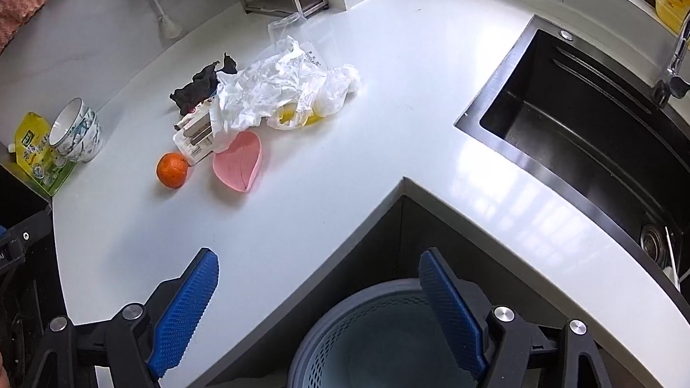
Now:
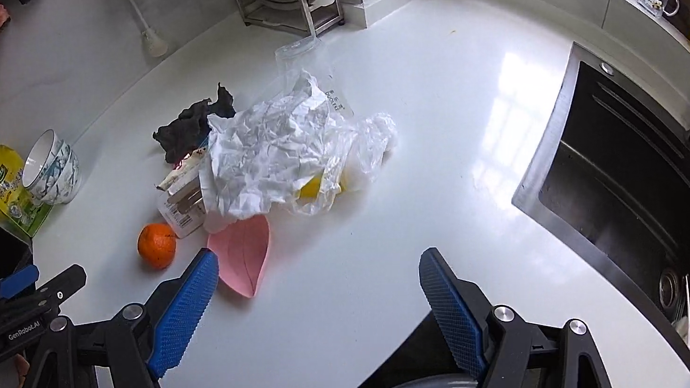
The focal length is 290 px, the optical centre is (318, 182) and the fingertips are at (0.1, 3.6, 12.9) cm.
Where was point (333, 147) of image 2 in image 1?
[307, 84]
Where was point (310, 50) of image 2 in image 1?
[294, 22]
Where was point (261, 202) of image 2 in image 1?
[254, 119]
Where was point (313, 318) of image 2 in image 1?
[291, 207]
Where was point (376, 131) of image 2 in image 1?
[341, 74]
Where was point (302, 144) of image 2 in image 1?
[284, 79]
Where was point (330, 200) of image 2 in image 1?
[304, 118]
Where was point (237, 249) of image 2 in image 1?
[235, 166]
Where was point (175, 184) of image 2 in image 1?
[189, 123]
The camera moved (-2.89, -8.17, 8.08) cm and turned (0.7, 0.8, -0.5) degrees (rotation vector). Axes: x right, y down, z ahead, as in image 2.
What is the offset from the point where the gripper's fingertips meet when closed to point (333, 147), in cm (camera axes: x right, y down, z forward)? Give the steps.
Match in image 1: (307, 84)
Lens distortion: too large to triangulate
Depth ≈ 23.9 cm
Right of the camera = (x - centre x) × depth / focal length = (333 - 318) × 23.9 / 290 = 1.2 cm
Down from the camera = (y - centre y) × depth / focal length = (147 - 182) × 23.9 / 290 = -2.9 cm
Offset = (right, down, depth) - fingertips = (1.2, -2.9, 23.9) - (0.1, 3.6, 12.9) = (1.1, -6.5, 11.0) cm
Would closing now pinch that exact spot? no
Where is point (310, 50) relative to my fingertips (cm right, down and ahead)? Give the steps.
Match in image 1: (294, 22)
Lens distortion: too large to triangulate
Depth ≈ 27.7 cm
Right of the camera ≈ -0.9 cm
Down from the camera ≈ -13.7 cm
Offset = (right, down, depth) - fingertips = (-0.9, -13.7, 27.7) - (0.1, 3.6, 12.9) = (-1.0, -17.3, 14.8) cm
Would closing now pinch that exact spot? no
